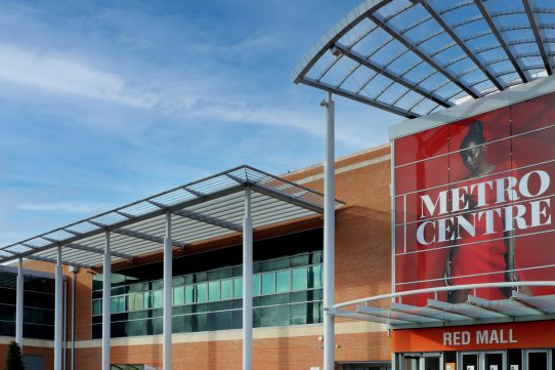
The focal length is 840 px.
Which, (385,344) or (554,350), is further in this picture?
(385,344)

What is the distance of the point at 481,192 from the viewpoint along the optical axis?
2943cm

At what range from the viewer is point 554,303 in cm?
2554

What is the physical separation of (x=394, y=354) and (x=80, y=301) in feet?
94.9

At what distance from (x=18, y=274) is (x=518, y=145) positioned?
3492 centimetres

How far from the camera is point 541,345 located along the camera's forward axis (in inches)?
1068

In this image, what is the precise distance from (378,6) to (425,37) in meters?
2.10

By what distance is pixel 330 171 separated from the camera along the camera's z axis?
3210 centimetres

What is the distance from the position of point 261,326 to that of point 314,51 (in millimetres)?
15684

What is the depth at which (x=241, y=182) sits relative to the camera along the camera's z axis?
34.8 m

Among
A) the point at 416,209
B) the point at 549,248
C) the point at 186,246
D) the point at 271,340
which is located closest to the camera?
the point at 549,248

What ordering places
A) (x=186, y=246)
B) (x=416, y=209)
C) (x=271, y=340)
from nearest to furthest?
(x=416, y=209), (x=271, y=340), (x=186, y=246)

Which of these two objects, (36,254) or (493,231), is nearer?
(493,231)

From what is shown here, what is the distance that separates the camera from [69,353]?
55145mm

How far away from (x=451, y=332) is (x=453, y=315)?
1.58 metres

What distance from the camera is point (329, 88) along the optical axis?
104ft

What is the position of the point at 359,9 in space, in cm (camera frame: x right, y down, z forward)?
(266, -565, 2704)

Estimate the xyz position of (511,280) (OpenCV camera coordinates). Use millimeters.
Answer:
(7906, 3220, 27881)

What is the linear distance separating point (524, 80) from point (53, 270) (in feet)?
126

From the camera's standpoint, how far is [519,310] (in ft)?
87.5

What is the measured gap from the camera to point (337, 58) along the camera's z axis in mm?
29578

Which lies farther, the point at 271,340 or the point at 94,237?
the point at 94,237

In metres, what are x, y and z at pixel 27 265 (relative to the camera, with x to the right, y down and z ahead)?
(-17.54, 5.69, 60.03)
